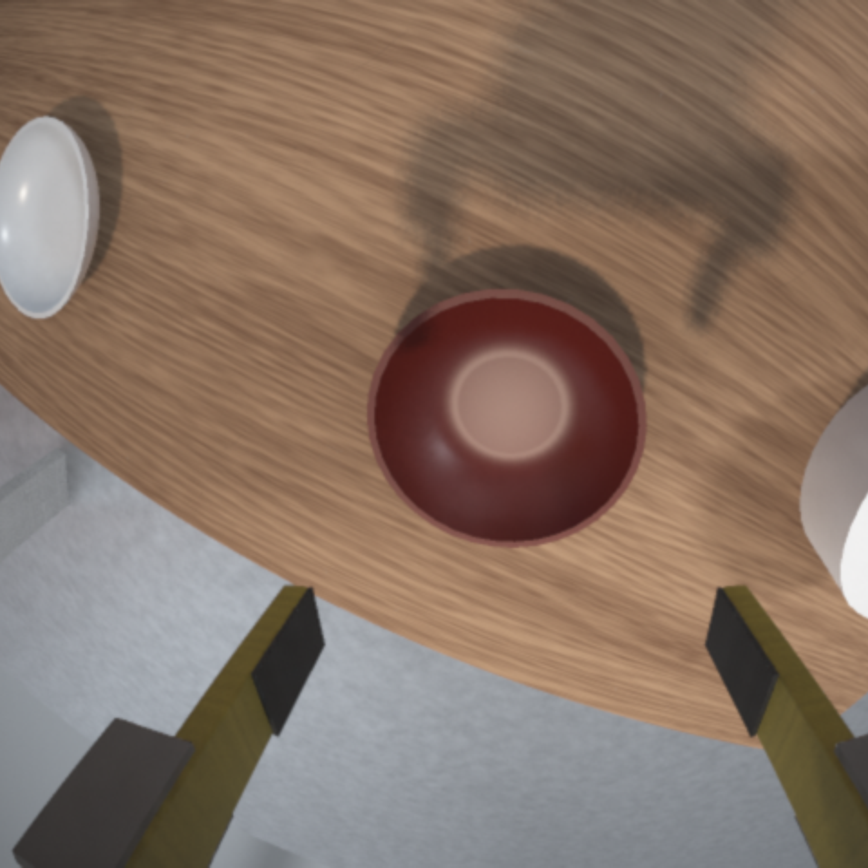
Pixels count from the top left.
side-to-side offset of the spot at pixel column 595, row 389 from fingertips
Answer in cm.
3.1 cm to the right.
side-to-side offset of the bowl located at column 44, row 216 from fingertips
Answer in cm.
26.7 cm to the left.
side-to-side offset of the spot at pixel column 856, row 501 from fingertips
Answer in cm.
13.7 cm to the right.
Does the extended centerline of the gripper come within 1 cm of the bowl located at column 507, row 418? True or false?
false
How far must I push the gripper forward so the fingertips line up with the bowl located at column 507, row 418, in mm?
112 mm ahead.
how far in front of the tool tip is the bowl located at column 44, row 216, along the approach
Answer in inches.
About 4.3 in, forward only.
